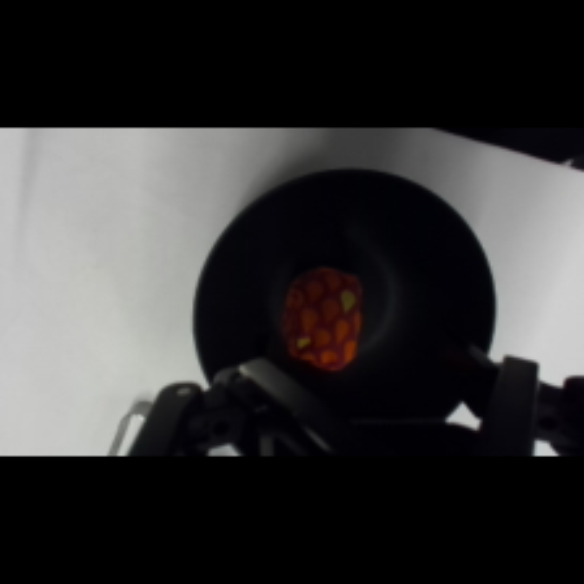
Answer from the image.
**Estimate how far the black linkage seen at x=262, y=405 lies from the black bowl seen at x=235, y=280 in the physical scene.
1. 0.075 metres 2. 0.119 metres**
2. 0.119 metres

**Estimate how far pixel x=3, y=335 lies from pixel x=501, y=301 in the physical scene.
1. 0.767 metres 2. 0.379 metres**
2. 0.379 metres

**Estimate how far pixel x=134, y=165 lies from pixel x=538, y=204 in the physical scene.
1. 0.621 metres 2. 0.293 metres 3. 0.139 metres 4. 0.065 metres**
2. 0.293 metres

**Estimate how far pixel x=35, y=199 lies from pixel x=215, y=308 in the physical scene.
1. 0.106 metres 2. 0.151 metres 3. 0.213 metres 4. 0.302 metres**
2. 0.151 metres

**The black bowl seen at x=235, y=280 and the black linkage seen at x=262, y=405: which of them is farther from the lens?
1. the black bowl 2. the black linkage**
1. the black bowl

